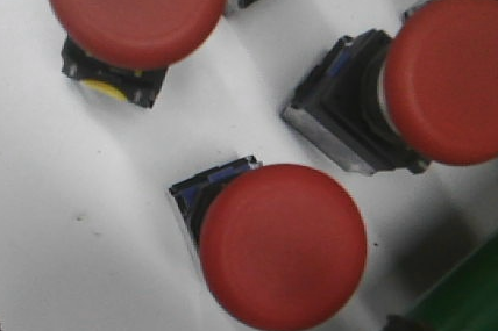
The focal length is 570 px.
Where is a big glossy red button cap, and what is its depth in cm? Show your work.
Pixel: (282, 242)
Endpoints: (223, 307), (342, 188)
Size in the image = sqrt((342 - 223)^2 + (307 - 188)^2) = 168 px
True size: about 3.8 cm
Depth = focal length * true size / size in the image = 570 * 3.8 / 168 = 12.9 cm
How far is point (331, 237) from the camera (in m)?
0.128
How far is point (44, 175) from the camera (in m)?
0.191
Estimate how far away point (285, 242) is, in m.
0.127
